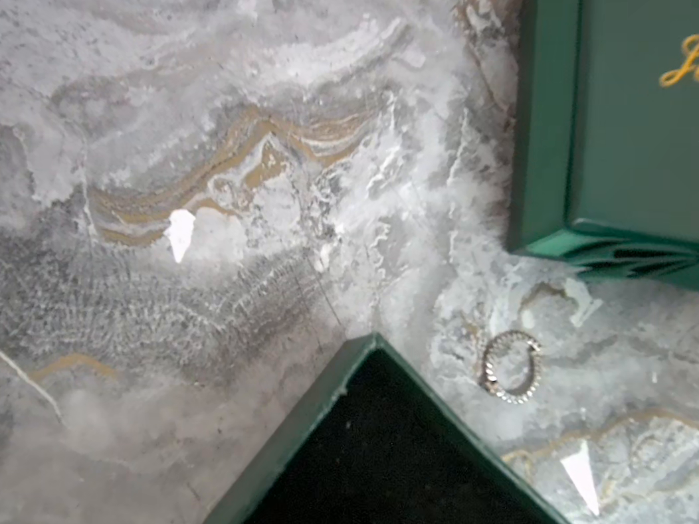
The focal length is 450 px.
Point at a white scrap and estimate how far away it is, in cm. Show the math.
Pixel: (180, 219)
Edge pixels: (173, 256), (182, 209)
Span in the image = √((182 - 173)² + (256 - 209)²) = 48 px
True span ≈ 1.2 cm
Depth = focal length · true span / span in the image = 450 · 1.2 / 48 = 11.2 cm
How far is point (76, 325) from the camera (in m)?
0.110
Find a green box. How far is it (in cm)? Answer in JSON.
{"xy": [694, 169], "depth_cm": 10.3}
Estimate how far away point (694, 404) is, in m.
0.140
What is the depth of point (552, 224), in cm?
10.4
